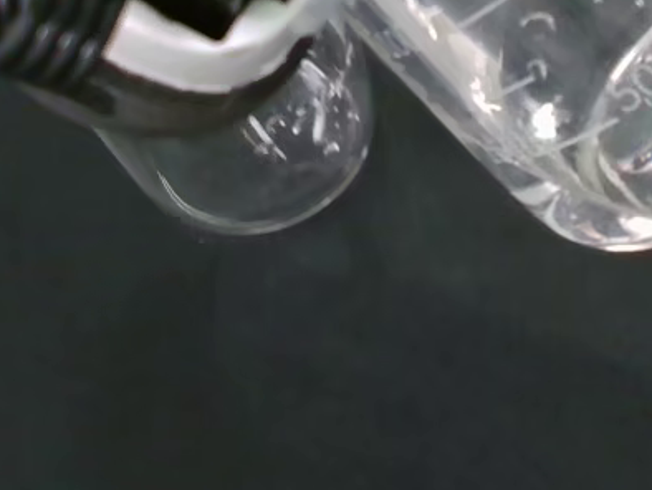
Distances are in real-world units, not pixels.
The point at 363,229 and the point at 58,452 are 0.09 m apart.
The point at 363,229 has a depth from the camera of 0.25 m.
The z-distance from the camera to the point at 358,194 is 0.26 m.
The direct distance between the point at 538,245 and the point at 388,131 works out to 0.05 m.
